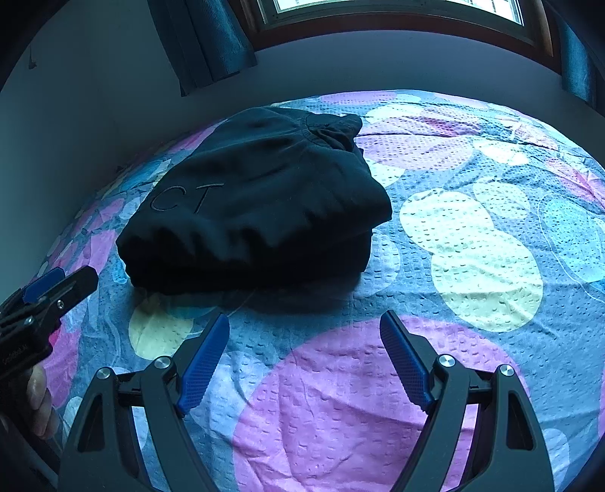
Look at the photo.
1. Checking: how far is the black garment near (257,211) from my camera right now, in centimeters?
16.7
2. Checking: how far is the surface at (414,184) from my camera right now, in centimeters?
22.5
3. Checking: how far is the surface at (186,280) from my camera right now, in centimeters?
18.2
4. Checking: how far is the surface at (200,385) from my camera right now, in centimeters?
7.4
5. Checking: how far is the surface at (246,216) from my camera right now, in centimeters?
16.8
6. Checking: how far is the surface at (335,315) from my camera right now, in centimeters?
15.0
